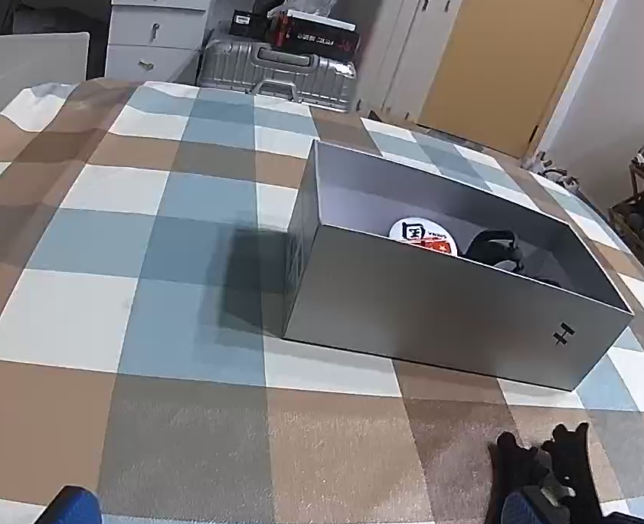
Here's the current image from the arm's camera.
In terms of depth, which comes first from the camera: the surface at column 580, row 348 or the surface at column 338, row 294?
The surface at column 338, row 294 is nearer the lens.
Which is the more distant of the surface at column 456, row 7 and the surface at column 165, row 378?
I think the surface at column 456, row 7.
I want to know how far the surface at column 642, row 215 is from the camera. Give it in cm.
151.1 centimetres from the camera.
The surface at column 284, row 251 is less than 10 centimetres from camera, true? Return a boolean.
false
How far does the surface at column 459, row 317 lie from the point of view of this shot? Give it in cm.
About 21.5 centimetres.
